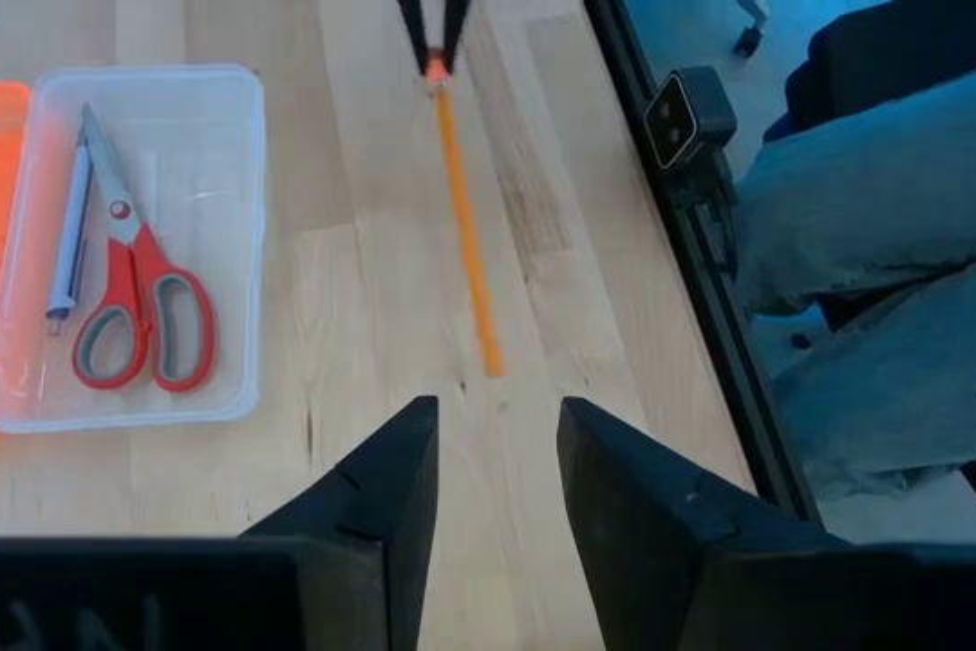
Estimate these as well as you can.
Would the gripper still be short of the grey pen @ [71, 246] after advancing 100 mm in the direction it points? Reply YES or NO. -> YES
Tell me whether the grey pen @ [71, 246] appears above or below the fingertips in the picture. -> above
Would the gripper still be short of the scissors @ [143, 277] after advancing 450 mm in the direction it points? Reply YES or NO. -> NO
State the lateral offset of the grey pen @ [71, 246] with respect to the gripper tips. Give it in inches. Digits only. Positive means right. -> -9.0
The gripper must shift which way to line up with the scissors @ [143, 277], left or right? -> left
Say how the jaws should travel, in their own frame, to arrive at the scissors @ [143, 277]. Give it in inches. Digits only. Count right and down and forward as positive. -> [-7.3, 1.2, 9.1]
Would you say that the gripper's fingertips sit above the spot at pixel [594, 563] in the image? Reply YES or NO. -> YES
